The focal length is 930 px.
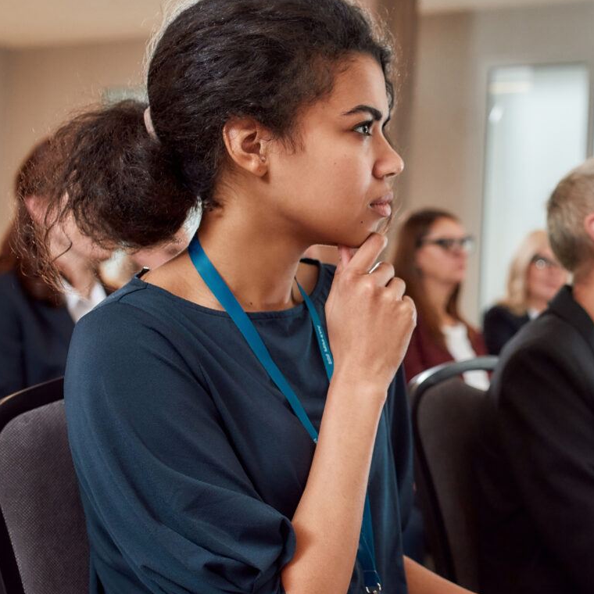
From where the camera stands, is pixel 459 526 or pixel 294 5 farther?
pixel 459 526

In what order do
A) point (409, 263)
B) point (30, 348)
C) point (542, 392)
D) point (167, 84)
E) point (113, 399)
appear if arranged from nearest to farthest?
point (113, 399) → point (167, 84) → point (542, 392) → point (30, 348) → point (409, 263)

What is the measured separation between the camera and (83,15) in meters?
8.54

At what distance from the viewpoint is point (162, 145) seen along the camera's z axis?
1.13 meters

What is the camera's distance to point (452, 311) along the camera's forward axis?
13.3 ft

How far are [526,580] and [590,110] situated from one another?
6.38 meters

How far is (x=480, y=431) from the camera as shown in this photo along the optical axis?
1.67 metres

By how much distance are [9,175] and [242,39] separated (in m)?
8.37

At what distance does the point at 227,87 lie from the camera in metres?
1.05

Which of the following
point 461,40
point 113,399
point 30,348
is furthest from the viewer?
point 461,40

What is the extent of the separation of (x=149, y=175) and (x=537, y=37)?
23.0 ft

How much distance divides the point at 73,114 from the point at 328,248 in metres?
0.79

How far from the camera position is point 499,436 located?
61.7 inches

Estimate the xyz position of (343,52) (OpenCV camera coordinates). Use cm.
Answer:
(5, -28, 108)

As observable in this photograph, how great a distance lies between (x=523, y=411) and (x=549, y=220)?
0.53 m

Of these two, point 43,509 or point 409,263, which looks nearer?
point 43,509

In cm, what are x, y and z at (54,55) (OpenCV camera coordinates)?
(-251, -251, 977)

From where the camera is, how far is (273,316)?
3.66 ft

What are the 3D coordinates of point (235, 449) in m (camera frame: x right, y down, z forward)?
(-0.07, 0.16, 1.00)

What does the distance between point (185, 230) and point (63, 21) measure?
27.0 feet

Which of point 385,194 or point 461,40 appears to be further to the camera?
point 461,40

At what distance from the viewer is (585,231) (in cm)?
179

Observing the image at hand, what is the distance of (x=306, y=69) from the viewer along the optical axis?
3.43ft
